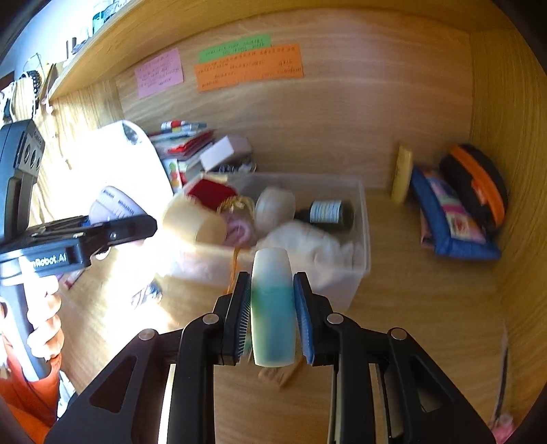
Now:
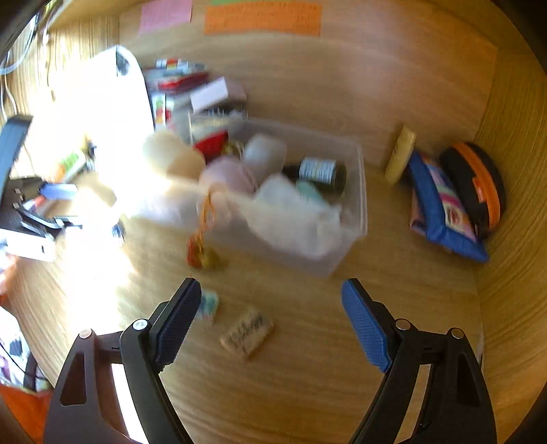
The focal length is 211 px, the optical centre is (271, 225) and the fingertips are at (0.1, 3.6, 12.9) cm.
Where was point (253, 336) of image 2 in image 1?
[285, 369]
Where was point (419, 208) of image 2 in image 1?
[426, 224]
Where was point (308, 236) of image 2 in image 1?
[324, 276]
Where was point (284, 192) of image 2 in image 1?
[297, 236]
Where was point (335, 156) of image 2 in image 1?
[340, 195]
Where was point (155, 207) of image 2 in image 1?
[186, 267]
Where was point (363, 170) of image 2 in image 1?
[365, 205]
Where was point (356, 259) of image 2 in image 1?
[371, 287]
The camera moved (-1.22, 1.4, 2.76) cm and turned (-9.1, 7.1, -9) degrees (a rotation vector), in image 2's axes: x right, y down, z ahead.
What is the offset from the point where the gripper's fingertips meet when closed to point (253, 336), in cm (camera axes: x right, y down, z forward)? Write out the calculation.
Match in image 1: (285, 369)
Lens distortion: too large to triangulate
Estimated depth ≈ 15.0 cm
Right of the camera ≈ -1.4 cm
Down from the camera ≈ 8.8 cm
Offset = (right, down, depth) − fingertips = (-1.4, 8.8, 15.0) − (0.1, 3.6, 12.9) = (-1.5, 5.2, 2.1) cm
Between the fingers? no
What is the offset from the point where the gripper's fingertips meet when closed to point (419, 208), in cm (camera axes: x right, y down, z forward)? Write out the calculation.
Match in image 1: (426, 224)
Lens distortion: too large to triangulate
Estimated depth ≈ 24.0 cm
Right of the camera ≈ 20.6 cm
Down from the camera ≈ -2.4 cm
Offset = (right, down, depth) − fingertips = (20.6, -2.4, 24.0) − (0.1, 3.6, 12.9) = (20.5, -6.0, 11.1) cm
Between the fingers? no
